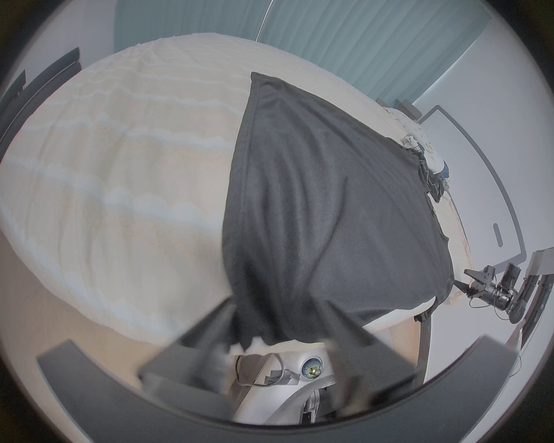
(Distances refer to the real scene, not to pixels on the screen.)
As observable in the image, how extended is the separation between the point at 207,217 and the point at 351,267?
0.145m

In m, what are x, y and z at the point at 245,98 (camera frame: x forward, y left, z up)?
(0.185, 0.047, 0.187)

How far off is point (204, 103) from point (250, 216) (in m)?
0.173

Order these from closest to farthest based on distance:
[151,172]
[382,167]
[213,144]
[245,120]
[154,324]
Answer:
1. [154,324]
2. [151,172]
3. [213,144]
4. [245,120]
5. [382,167]

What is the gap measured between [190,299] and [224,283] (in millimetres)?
24

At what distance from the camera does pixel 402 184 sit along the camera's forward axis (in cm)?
25.7

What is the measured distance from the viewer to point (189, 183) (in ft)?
0.348

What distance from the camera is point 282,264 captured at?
0.358ft

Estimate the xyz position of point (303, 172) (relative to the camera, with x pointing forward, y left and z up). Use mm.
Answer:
(146, -27, 50)

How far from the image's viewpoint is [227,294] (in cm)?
9.0

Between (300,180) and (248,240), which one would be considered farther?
(300,180)

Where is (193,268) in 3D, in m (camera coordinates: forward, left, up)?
(0.086, 0.053, -0.030)

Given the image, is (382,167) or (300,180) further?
(382,167)

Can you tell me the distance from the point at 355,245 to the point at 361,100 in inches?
35.24

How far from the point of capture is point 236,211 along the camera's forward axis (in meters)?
0.108

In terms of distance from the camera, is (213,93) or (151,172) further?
(213,93)

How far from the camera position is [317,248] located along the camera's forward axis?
0.128 metres

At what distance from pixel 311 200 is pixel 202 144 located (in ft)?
0.383

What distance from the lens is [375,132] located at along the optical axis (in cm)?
32.9

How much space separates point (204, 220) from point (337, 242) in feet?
0.414

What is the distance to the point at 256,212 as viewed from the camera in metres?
0.111

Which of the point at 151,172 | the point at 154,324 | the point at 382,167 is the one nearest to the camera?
the point at 154,324

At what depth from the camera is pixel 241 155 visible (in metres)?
0.130
